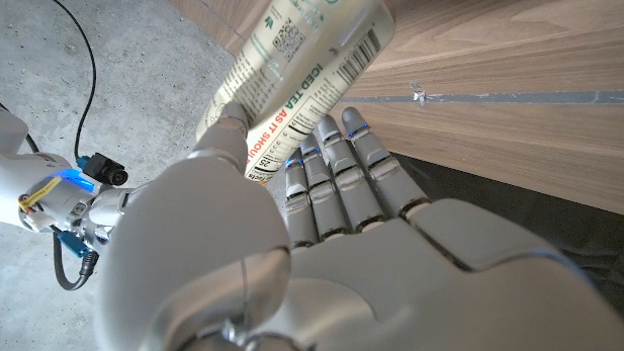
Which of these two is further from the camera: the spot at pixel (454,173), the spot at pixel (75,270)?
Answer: the spot at pixel (75,270)
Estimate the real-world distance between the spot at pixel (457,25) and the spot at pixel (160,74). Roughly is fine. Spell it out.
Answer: eight hundred four millimetres
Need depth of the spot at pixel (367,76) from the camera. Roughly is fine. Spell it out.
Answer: four hundred fifteen millimetres
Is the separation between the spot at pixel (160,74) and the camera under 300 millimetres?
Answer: no
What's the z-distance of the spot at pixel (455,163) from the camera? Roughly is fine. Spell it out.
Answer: five hundred twenty-six millimetres
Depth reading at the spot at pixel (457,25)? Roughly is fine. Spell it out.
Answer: two hundred thirty-five millimetres
